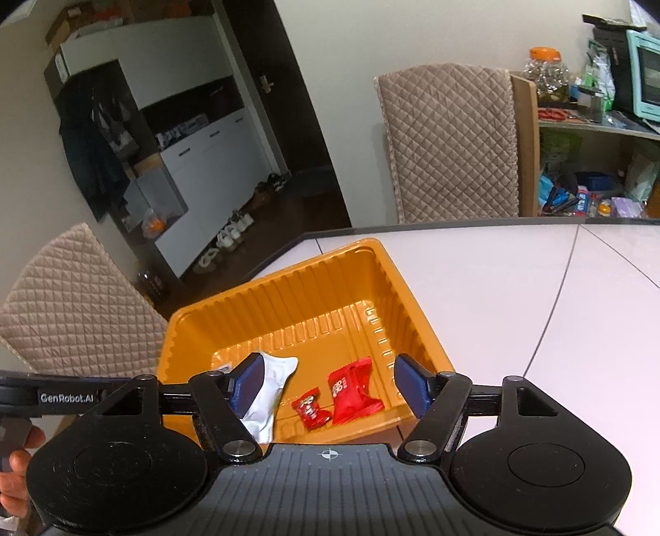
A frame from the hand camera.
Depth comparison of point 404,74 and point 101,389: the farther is point 404,74.
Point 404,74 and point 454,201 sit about 461 millimeters from each other.
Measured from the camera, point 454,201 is 969 millimeters away.
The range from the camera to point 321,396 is 289 millimeters.
